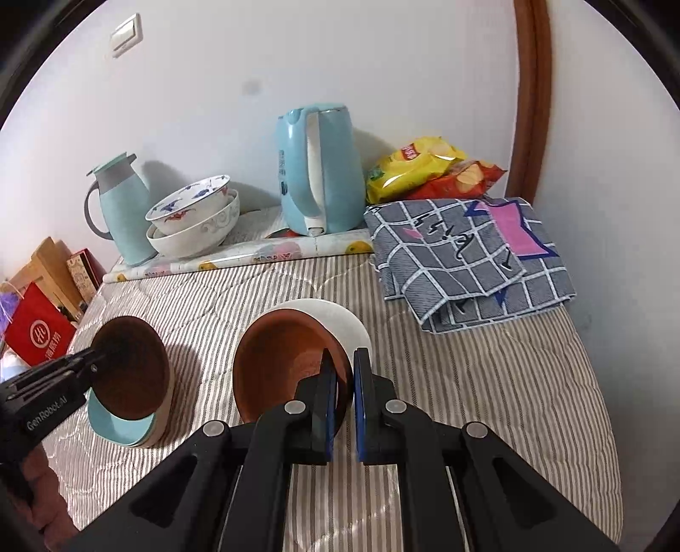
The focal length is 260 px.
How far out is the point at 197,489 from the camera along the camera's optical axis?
0.132ft

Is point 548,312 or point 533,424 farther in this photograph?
point 548,312

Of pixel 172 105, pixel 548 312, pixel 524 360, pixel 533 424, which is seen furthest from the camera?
pixel 172 105

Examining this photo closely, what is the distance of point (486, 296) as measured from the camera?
28.9 centimetres

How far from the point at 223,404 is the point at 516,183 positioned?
671 mm

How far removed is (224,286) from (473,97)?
57.1cm

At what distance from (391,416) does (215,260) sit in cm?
39.0

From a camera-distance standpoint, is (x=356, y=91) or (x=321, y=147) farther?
(x=356, y=91)

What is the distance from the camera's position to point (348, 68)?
33.7cm

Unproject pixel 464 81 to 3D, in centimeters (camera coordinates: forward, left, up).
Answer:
(34.0, -22.6, 39.6)

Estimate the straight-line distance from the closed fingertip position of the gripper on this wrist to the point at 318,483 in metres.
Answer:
0.145

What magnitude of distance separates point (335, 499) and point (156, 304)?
392mm

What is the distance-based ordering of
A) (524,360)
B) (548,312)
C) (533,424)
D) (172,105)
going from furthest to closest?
(172,105), (548,312), (524,360), (533,424)

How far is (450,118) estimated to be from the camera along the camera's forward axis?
400 mm

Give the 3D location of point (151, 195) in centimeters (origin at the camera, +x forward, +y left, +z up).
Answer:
(46.6, 46.4, 22.6)

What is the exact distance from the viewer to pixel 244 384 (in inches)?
4.77

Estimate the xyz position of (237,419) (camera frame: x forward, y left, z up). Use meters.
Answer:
(0.228, 0.111, -0.134)

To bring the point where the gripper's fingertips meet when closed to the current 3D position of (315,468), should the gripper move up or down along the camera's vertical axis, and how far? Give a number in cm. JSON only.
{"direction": "down", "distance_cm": 12.3}

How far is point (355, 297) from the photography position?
32.8 cm

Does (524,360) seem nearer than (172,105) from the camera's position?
Yes

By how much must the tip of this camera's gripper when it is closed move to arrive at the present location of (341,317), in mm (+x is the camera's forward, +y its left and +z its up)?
(109, 5, 11)

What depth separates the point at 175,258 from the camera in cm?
40.5

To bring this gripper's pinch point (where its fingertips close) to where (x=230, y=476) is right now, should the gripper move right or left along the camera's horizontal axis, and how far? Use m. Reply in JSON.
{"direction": "left", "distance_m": 0.034}

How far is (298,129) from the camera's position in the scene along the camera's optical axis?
0.262 metres

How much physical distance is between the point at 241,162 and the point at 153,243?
0.236 metres

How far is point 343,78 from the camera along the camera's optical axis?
1.157 ft

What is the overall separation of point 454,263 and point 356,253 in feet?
0.480
